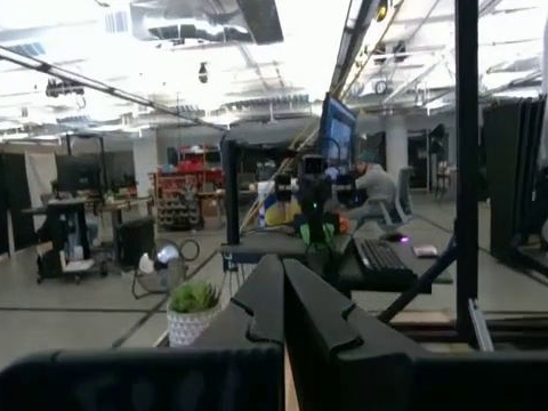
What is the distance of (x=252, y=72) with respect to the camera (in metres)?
4.653

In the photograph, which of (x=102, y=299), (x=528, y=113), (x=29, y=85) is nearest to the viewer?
(x=102, y=299)

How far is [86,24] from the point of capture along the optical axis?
3.410 m

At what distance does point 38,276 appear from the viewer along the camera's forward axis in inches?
135.88

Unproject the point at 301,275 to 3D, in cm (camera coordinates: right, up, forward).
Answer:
(0.7, -1.7, 9.1)

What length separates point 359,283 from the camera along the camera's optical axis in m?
1.106

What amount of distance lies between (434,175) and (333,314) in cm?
485.0

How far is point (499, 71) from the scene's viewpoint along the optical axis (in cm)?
456.6

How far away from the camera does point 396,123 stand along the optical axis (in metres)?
4.638

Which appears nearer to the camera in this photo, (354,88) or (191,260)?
(191,260)

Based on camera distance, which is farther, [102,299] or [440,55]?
[440,55]

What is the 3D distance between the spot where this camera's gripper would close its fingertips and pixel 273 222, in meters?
1.400

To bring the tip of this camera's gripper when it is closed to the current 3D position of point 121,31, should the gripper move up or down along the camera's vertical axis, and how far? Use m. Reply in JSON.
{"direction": "up", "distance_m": 1.675}

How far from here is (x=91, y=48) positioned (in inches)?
148.27

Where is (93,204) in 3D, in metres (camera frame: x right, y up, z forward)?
(-1.842, 0.006, 3.644)

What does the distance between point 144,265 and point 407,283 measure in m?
2.592

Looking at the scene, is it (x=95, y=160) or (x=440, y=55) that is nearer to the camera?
(x=95, y=160)

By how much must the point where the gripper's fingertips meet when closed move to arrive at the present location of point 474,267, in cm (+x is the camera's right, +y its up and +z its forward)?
(44.1, -11.9, 73.5)

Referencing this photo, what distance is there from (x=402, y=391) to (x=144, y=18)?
397.6cm

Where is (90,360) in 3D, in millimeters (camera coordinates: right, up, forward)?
(-18, -15, 34)

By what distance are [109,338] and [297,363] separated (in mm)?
2678

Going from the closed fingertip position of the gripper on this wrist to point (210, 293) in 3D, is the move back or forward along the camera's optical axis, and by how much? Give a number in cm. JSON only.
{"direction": "forward", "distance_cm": 72.7}

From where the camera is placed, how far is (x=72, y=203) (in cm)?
337.2

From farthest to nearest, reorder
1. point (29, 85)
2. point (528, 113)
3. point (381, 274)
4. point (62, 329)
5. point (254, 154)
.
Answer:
1. point (29, 85)
2. point (528, 113)
3. point (62, 329)
4. point (254, 154)
5. point (381, 274)

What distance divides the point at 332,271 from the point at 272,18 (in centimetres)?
298.6

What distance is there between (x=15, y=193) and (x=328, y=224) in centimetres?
397.9

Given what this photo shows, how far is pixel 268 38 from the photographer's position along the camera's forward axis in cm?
378.9
